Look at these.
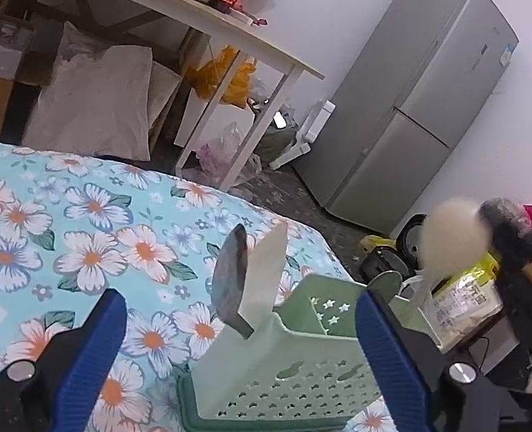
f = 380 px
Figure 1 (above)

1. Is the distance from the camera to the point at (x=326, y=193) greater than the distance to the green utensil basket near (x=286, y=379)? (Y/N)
Y
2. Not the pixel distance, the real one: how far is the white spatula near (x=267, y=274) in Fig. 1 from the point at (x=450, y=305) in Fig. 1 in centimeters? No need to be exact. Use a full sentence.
The actual distance between the white spatula near (x=267, y=274) in Fig. 1 and the point at (x=450, y=305) in Fig. 1 is close to 152 centimetres.
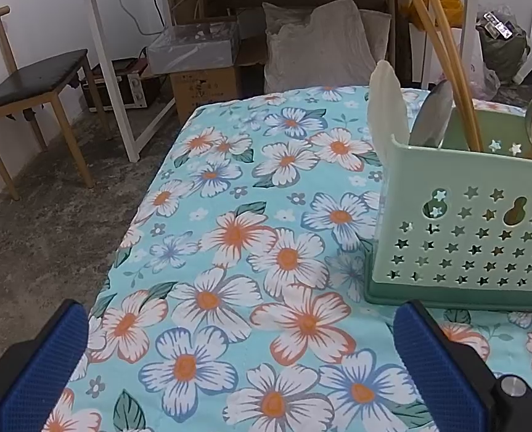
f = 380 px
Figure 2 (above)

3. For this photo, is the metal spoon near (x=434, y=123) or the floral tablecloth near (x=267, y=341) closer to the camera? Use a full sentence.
Of the metal spoon near (x=434, y=123) and the floral tablecloth near (x=267, y=341), the camera is closer to the metal spoon.
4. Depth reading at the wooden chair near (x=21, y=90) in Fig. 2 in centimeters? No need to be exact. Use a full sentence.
As far as I can tell, the wooden chair near (x=21, y=90) in Fig. 2 is 99 centimetres from the camera.
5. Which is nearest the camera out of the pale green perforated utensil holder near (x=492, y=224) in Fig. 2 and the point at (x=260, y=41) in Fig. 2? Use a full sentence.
Of the pale green perforated utensil holder near (x=492, y=224) in Fig. 2 and the point at (x=260, y=41) in Fig. 2, nearest the camera position is the pale green perforated utensil holder near (x=492, y=224) in Fig. 2.
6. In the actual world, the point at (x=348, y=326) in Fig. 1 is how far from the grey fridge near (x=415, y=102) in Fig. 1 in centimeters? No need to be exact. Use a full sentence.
The point at (x=348, y=326) in Fig. 1 and the grey fridge near (x=415, y=102) in Fig. 1 are 183 centimetres apart.
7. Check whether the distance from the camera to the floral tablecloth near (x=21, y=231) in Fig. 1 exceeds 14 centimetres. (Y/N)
Y
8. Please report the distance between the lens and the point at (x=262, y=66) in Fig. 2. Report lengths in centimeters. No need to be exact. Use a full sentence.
The point at (x=262, y=66) in Fig. 2 appears at a camera distance of 127 centimetres.
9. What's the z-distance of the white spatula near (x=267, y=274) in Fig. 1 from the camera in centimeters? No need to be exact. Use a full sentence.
The z-distance from the camera to the white spatula near (x=267, y=274) in Fig. 1 is 23 centimetres.
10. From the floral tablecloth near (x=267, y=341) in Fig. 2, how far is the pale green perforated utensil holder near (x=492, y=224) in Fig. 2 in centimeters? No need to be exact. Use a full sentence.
The distance of the floral tablecloth near (x=267, y=341) in Fig. 2 from the pale green perforated utensil holder near (x=492, y=224) in Fig. 2 is about 17 centimetres.
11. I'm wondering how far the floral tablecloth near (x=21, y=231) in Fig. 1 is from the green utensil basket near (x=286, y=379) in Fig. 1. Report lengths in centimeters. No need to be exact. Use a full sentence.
The distance of the green utensil basket near (x=286, y=379) in Fig. 1 from the floral tablecloth near (x=21, y=231) in Fig. 1 is about 26 centimetres.
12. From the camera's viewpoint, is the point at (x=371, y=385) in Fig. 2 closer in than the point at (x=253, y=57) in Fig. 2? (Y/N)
Y
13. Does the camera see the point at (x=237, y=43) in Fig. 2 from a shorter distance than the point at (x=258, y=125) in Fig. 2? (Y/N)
N
